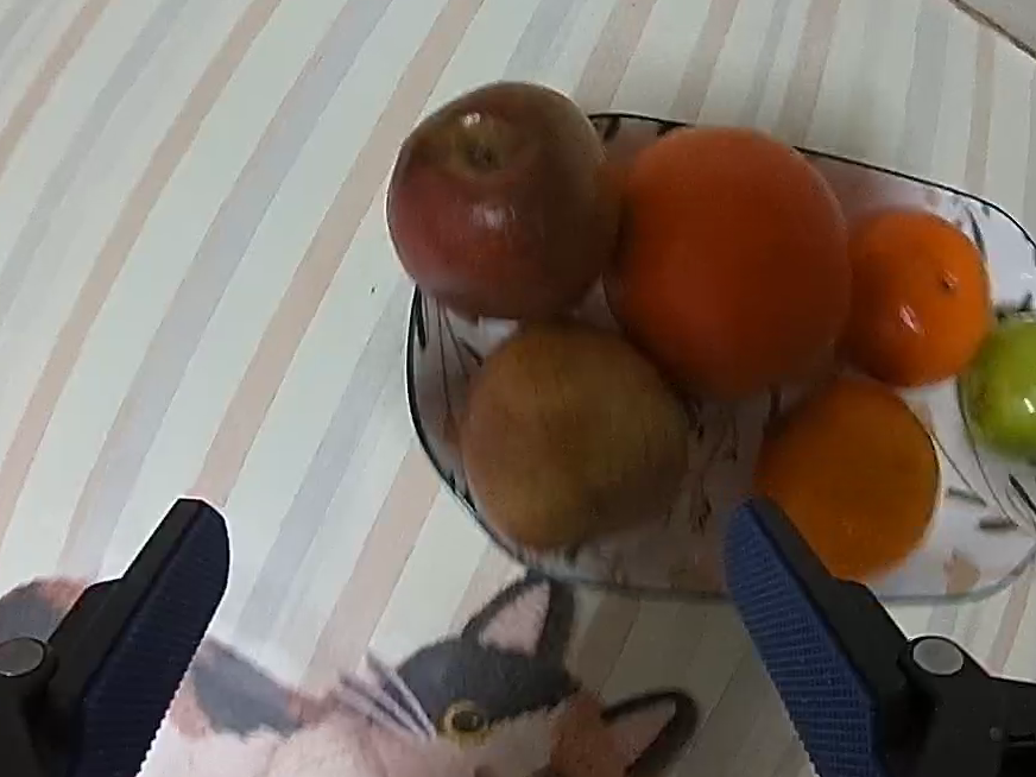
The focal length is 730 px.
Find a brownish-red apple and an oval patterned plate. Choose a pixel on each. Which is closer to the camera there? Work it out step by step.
Brownish-red apple: at (503, 194), depth ≈ 17.3 cm
Oval patterned plate: at (998, 505), depth ≈ 22.7 cm
Comparison: 17.3 < 22.7
Closer to the camera: brownish-red apple
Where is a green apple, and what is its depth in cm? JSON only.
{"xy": [1031, 381], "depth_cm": 19.9}
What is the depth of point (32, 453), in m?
0.238
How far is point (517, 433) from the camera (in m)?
0.179
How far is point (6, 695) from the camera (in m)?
0.060
